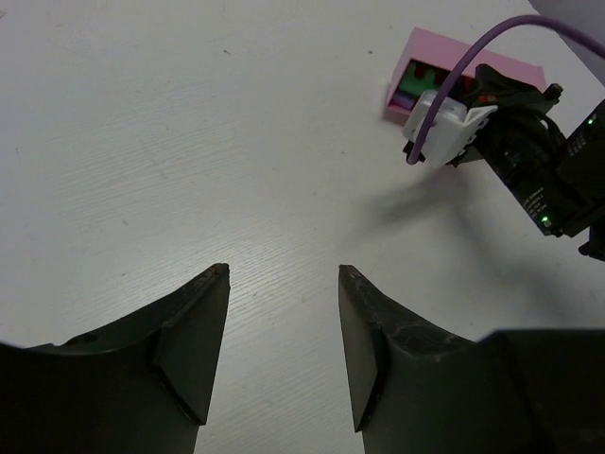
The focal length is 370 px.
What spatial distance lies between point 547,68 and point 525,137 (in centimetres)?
41.1

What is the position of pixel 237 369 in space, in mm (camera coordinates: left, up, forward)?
(52, -125, 334)

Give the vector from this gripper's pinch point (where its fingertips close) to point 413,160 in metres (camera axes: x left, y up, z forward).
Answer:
(-0.113, 0.081, 0.188)

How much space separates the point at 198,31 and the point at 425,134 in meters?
0.336

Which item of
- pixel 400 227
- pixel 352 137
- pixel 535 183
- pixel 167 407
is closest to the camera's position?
pixel 167 407

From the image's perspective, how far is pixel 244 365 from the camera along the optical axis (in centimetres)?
33.6

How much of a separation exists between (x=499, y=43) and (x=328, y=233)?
47.7 centimetres

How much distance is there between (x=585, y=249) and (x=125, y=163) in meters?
0.445

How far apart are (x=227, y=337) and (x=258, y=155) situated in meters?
0.203

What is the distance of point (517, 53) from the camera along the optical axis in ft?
1.992

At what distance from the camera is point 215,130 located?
42.5cm

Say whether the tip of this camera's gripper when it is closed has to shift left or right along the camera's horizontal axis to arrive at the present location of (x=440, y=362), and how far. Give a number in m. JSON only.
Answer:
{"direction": "right", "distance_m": 0.022}

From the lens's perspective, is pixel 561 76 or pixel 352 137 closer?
pixel 352 137

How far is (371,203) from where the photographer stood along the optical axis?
432 millimetres

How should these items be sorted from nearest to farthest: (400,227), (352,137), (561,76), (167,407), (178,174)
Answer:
(167,407) → (178,174) → (400,227) → (352,137) → (561,76)

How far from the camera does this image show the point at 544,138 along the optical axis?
307 mm

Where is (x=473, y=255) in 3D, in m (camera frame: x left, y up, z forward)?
(-0.209, -0.030, 0.435)

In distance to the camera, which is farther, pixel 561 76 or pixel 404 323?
pixel 561 76

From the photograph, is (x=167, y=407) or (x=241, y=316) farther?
(x=241, y=316)

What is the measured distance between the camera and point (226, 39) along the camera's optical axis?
482 millimetres

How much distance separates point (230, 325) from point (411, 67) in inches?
13.83

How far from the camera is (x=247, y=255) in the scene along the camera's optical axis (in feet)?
1.234

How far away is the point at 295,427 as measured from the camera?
1.068 feet

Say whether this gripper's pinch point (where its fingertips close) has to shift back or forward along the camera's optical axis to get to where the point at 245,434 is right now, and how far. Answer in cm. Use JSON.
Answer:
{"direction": "forward", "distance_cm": 16.6}

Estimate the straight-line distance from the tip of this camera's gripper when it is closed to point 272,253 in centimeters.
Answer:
23.4

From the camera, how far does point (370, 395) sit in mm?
82

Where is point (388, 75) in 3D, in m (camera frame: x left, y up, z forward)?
(-0.132, 0.219, 0.521)
